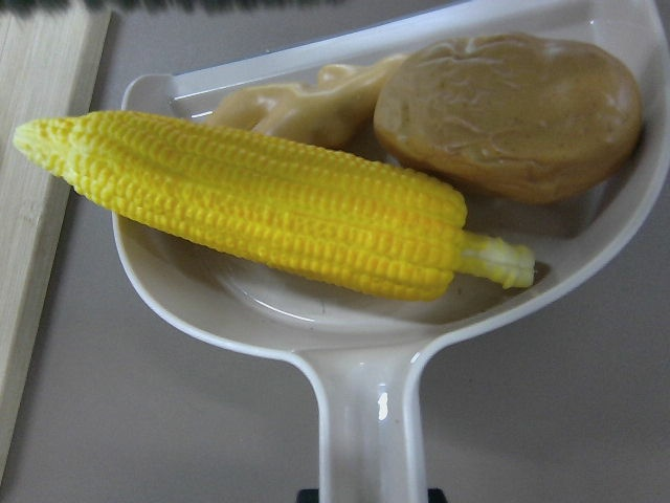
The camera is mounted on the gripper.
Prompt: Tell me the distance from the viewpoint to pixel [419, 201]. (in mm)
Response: The camera is 179 millimeters from pixel [419, 201].

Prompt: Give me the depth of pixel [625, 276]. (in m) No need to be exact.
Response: About 0.24 meters from the camera.

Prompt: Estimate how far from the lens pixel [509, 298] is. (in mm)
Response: I'd say 197 millimeters.

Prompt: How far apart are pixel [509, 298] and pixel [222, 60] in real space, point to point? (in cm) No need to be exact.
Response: Somewhere around 22 centimeters.

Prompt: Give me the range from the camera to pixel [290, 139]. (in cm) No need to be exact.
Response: 22 centimeters or so.

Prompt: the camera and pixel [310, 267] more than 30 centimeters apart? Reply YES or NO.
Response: NO

